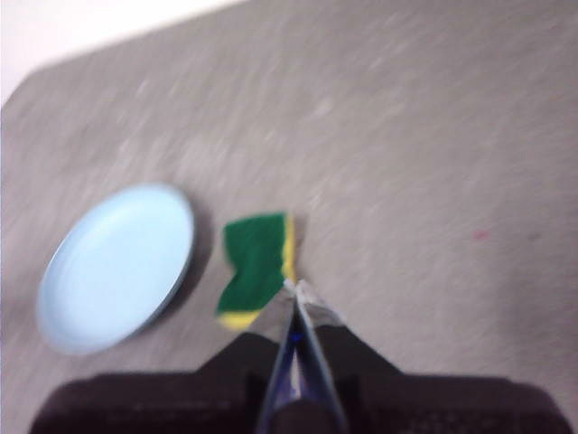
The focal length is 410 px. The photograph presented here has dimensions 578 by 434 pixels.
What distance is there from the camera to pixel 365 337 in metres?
0.324

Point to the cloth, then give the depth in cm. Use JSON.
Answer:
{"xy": [257, 267], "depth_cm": 35.8}

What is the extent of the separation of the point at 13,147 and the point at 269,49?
51.3cm

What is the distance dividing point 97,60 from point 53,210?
1.265ft

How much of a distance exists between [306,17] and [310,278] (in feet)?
1.397

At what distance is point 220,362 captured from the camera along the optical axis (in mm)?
83

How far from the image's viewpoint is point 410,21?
51.1 centimetres

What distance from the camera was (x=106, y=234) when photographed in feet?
1.637

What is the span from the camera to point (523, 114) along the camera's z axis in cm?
37.6

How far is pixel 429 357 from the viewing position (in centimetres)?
29.8

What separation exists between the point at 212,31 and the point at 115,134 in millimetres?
243

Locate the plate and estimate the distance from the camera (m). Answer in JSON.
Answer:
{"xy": [116, 265], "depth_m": 0.467}

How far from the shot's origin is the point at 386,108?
0.446 meters

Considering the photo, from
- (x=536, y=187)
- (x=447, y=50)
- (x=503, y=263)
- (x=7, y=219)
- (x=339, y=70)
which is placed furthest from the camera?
(x=7, y=219)

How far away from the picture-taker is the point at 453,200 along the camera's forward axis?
35.7cm

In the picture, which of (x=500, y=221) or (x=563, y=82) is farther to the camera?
(x=563, y=82)

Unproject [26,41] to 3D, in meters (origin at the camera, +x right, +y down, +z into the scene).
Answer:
(-0.584, -0.378, 0.881)

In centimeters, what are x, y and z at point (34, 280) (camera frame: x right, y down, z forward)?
(-33.0, 8.2, 51.7)

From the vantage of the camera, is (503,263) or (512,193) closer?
(503,263)
